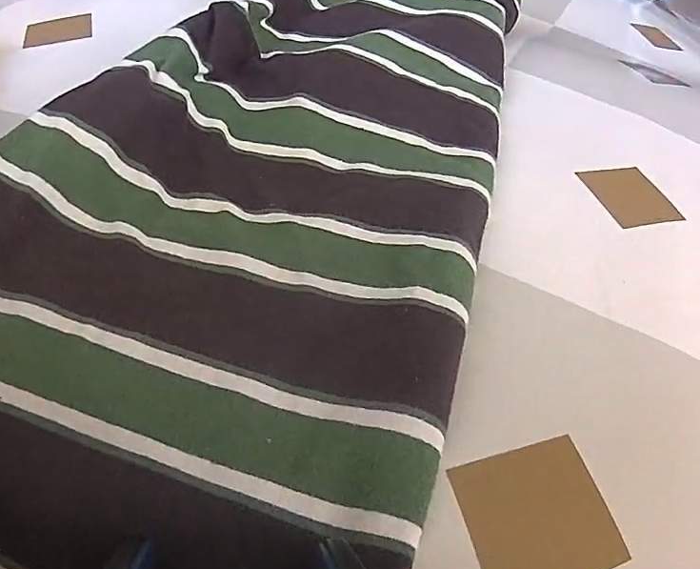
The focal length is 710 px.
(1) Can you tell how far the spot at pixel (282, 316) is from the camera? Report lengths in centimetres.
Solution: 21.6
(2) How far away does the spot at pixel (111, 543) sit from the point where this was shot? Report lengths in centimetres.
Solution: 15.1
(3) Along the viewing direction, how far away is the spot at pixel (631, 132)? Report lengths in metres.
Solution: 0.368
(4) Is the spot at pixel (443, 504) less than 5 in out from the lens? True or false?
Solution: False.
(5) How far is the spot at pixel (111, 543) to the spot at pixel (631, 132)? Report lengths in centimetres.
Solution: 33.7
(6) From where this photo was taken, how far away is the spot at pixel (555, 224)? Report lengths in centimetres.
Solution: 28.9
